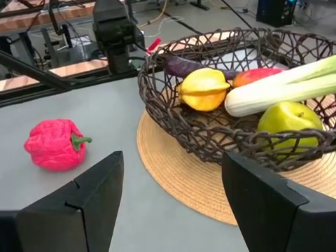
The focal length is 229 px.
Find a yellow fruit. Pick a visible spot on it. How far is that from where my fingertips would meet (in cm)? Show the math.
Where the fingertips would meet: pixel (178, 162), depth ~ 10.9 cm
Yellow fruit: pixel (203, 89), depth ~ 36.4 cm
Ahead = object depth - fingertip depth = 36.4 - 10.9 = 25.5 cm
Right of the fingertips ~ 6.5 cm
Down from the fingertips ~ -7.2 cm
Distance = sqrt(ahead**2 + right**2 + down**2) = sqrt(25.5**2 + 6.5**2 + (-7.2)**2) = 27.3 cm
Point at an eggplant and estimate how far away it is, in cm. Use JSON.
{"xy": [178, 66], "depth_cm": 38.2}
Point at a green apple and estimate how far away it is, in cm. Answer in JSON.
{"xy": [287, 119], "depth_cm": 26.9}
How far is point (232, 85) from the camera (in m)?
0.419
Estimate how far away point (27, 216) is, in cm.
3.8
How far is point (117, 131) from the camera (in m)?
0.399
